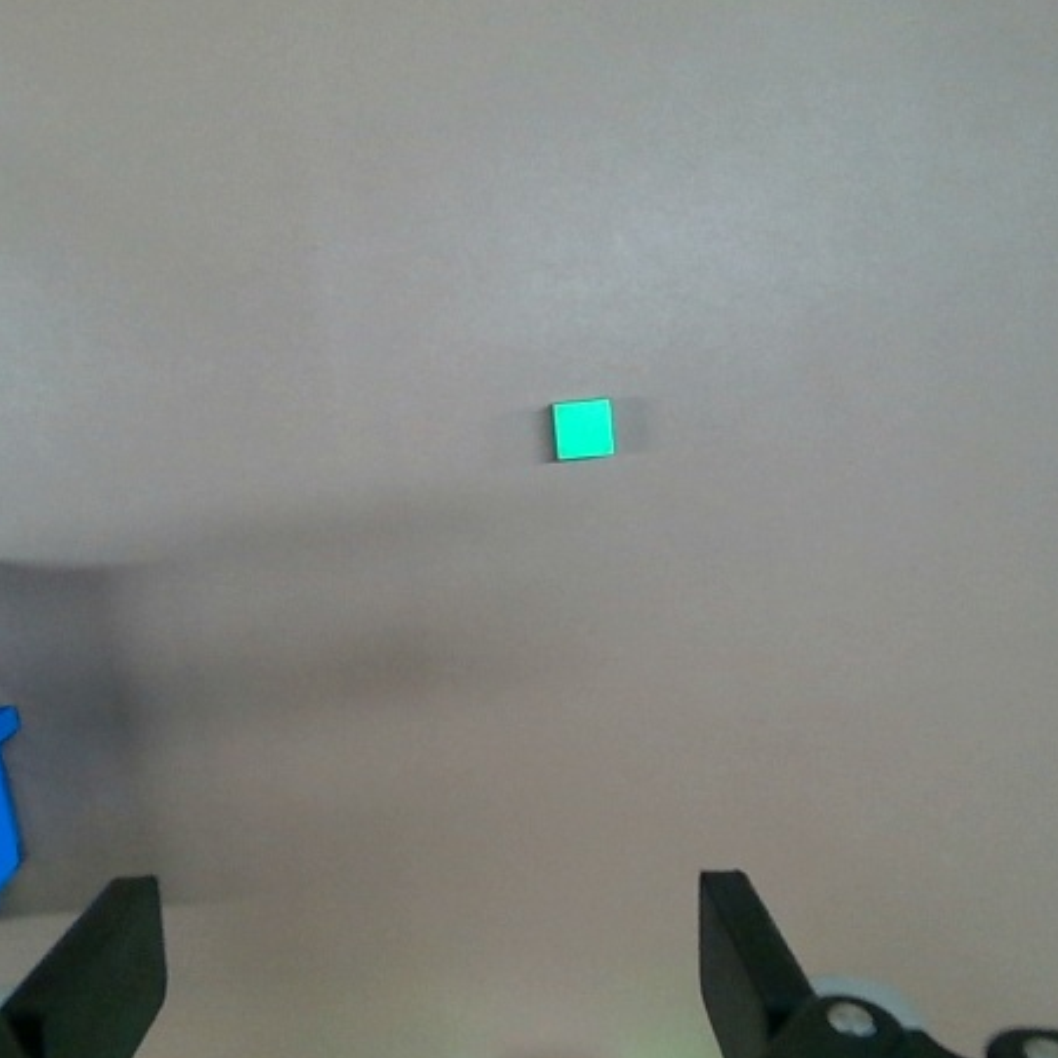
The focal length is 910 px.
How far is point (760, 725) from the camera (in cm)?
65.2
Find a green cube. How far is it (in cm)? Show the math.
Location: (584, 422)
Edges: (553, 432), (612, 426)
Apparent span = sqrt((612 - 553)^2 + (432 - 426)^2) = 59 px
Actual span: about 3.7 cm
Depth = focal length * actual span / apparent span = 910 * 3.7 / 59 = 57.1 cm
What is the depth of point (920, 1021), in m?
0.698
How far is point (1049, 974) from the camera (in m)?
0.685
